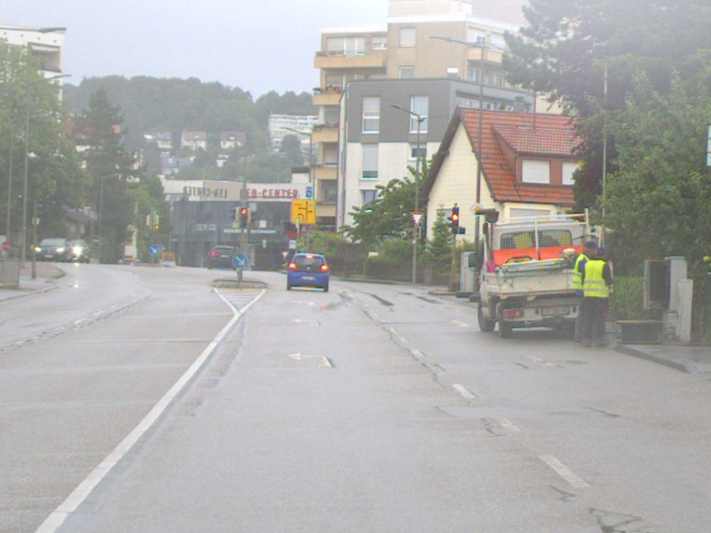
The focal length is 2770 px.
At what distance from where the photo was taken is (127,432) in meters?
23.2

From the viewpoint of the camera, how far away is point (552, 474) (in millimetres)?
19485

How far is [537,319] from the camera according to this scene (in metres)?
50.9

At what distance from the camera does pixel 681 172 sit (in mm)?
50463

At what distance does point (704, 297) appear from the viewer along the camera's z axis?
49.2 metres
